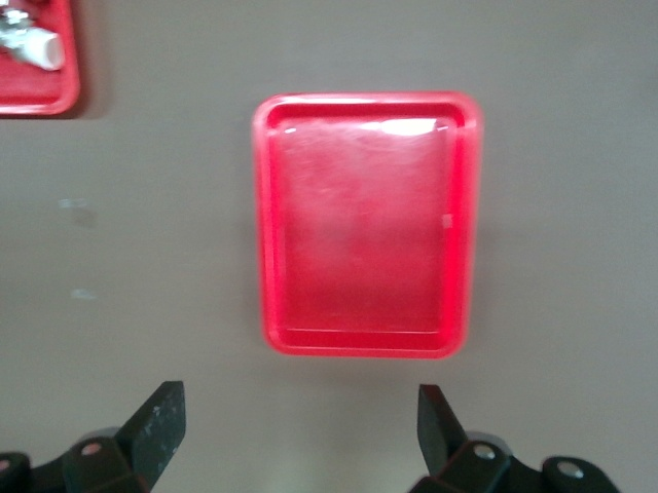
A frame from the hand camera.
Query: The red tray at pixel column 366, row 177, relative to the gripper: left side or right side?
A) left
B) right
Result: B
Query: As seen by the hand camera, should the hand move up or down to line up on the red tray at pixel column 366, row 177?
A) down
B) up
Result: B
